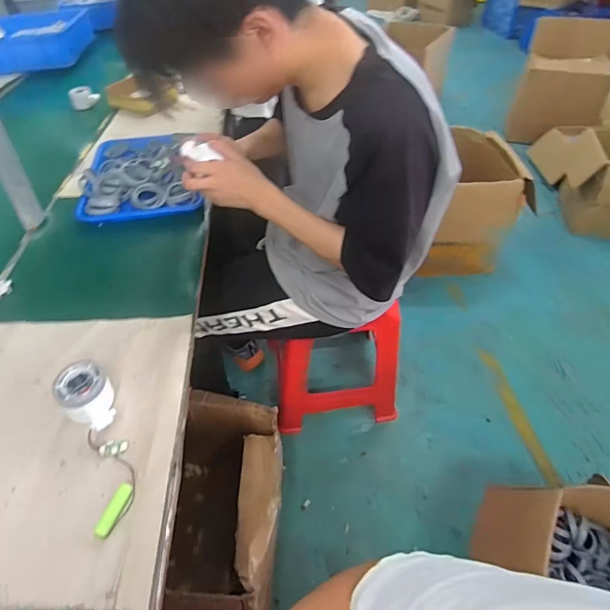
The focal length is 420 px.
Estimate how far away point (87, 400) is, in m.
0.473
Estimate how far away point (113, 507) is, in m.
0.415
